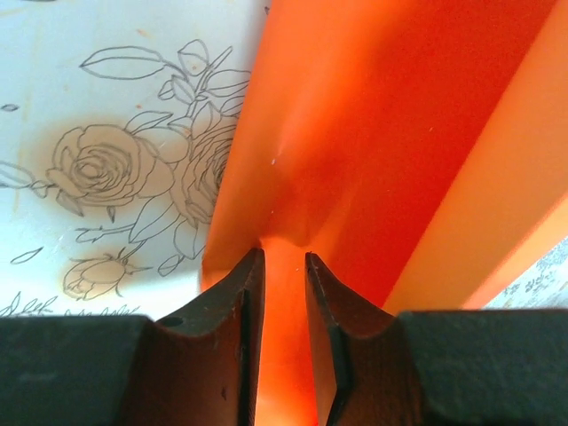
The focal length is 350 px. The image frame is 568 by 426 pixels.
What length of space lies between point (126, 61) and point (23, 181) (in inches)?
1.69

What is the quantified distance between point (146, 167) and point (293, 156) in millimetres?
52

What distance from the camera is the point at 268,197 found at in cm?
13.5

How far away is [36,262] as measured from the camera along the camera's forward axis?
0.10 meters

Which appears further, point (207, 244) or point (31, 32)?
point (207, 244)

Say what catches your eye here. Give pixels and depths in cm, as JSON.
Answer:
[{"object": "paper", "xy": [355, 115], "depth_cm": 13.1}]

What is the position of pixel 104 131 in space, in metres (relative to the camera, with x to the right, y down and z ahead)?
(-0.050, -0.023, 0.098)

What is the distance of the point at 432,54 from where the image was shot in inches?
5.03

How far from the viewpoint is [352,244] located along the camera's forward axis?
16.0cm

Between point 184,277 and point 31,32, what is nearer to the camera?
point 31,32

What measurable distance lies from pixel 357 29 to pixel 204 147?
2.53 inches

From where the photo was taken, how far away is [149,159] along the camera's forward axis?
10.8 centimetres

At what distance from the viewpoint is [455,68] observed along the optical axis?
0.13 m

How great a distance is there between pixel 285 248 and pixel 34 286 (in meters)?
0.09

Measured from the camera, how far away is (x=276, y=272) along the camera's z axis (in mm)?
154

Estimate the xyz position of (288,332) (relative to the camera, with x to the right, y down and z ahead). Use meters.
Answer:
(0.004, 0.058, 0.171)

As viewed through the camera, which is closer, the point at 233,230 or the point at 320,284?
the point at 320,284

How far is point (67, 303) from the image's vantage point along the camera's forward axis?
0.12 m
